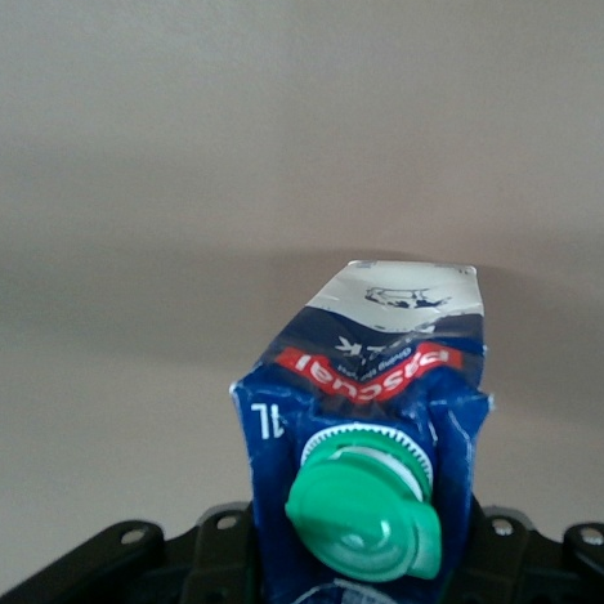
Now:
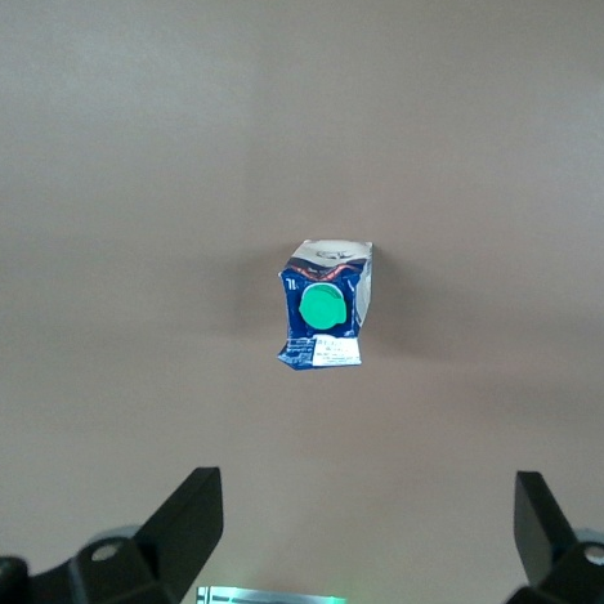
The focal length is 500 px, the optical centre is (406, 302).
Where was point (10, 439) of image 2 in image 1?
out of view
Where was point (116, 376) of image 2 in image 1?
[98, 449]
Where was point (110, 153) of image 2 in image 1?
[57, 120]
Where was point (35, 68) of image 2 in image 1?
out of view
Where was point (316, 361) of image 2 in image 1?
out of view
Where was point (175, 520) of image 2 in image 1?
on the gripper
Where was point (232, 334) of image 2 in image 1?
hidden
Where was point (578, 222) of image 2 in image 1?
out of view
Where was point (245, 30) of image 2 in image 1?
out of view
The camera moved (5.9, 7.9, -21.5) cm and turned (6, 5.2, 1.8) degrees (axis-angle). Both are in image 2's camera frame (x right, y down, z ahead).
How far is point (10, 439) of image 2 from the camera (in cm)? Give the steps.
Same point in image 1: out of view, so can't triangulate
Estimated depth ≈ 58.0 cm
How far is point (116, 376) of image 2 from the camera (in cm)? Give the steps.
Same point in image 1: (98, 449)
Lens distortion: small
With the camera's turn undone = (98, 449) rotated by (-6, -5.2, -1.8) degrees = (23, 531)
Parallax in y = 531 - 376 = 155 px
Pixels from centre = 531 - 302 = 229 px
Depth = (focal length * move down - pixels from centre * move ahead) / parallax = (500 * 7.9 - 229 * (-21.5)) / 155 = (3950 - (-4923.5)) / 155 = 8873.5 / 155 = 57.2 cm
